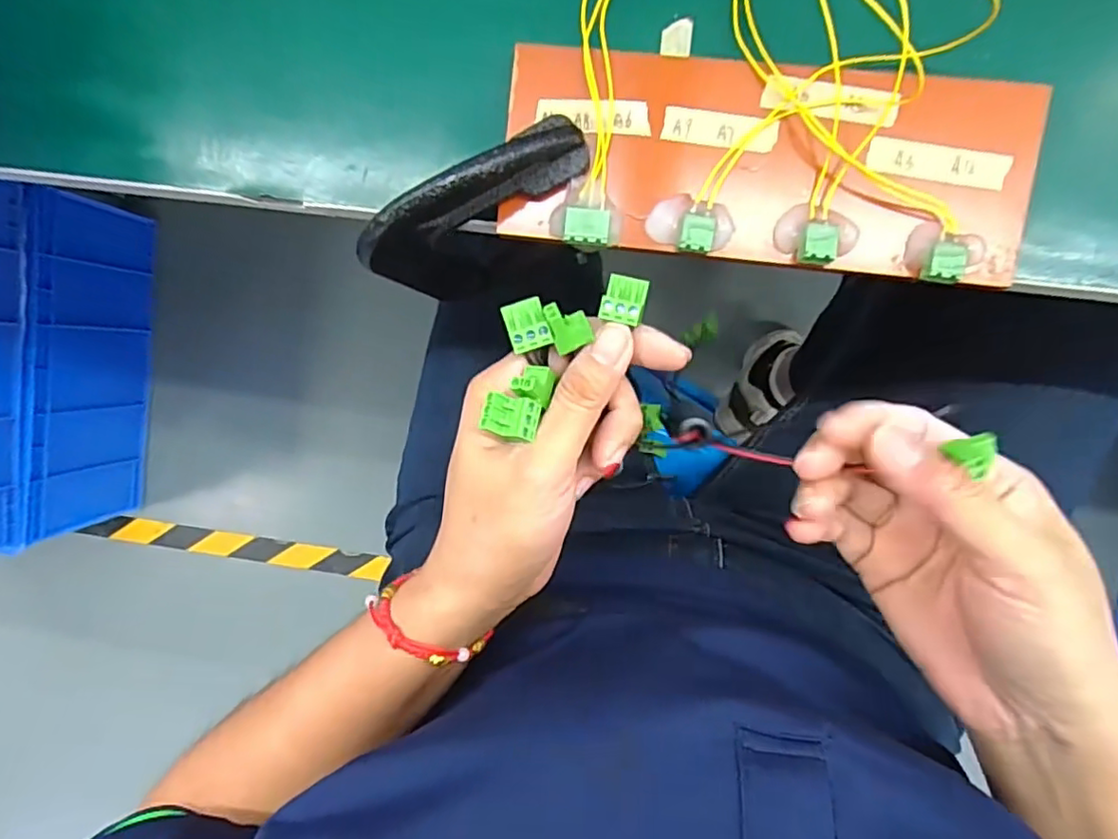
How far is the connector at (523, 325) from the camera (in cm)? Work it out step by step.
Edge pixels: (518, 301), (534, 350)
Actual span: about 2.0 cm
Apparent span = sqrt((534 - 518)^2 + (350 - 301)^2) = 52 px
Focal length: about 610 px
Distance from the camera = focal length * actual span / apparent span = 610 * 2.0 / 52 = 23.5 cm
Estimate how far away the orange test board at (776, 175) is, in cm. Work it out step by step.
Edge pixels: (507, 133), (1034, 182)
Actual span: about 20.0 cm
Apparent span = sqrt((1034 - 507)^2 + (182 - 133)^2) = 529 px
Distance from the camera = focal length * actual span / apparent span = 610 * 20.0 / 529 = 23.1 cm
